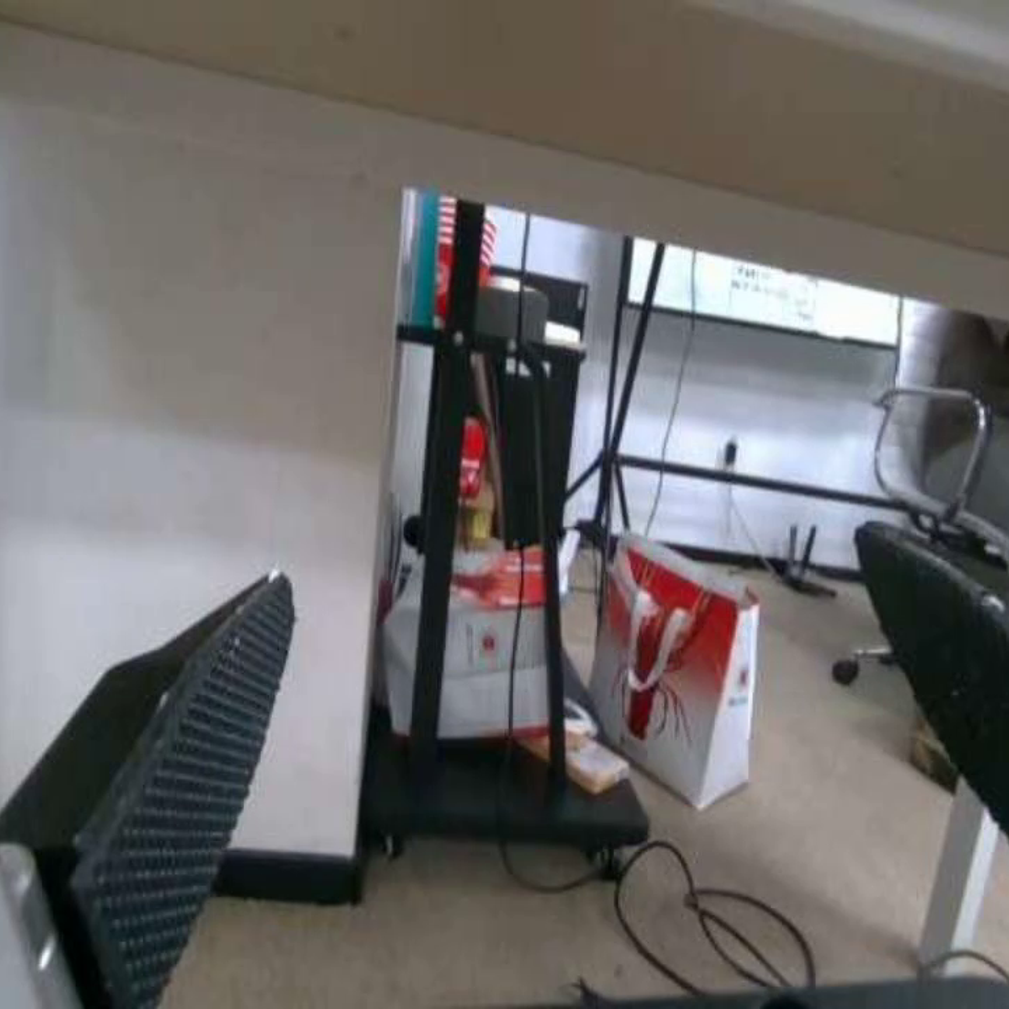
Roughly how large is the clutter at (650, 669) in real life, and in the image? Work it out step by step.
Real size ≈ 30.9 cm
Endpoints: (594, 665), (754, 677)
Apparent size = √((754 - 594)² + (677 - 665)²) = 160 px
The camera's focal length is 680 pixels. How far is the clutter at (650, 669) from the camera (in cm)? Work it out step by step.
Depth = focal length · real size / apparent size = 680 · 30.9 / 160 = 131.3 cm
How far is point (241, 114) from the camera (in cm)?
60.0
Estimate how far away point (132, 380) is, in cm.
74.2
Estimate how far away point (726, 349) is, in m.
2.919
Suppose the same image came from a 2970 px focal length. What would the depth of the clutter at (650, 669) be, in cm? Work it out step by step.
Depth = focal length · real size / apparent size = 2970 · 30.9 / 160 = 573.6 cm
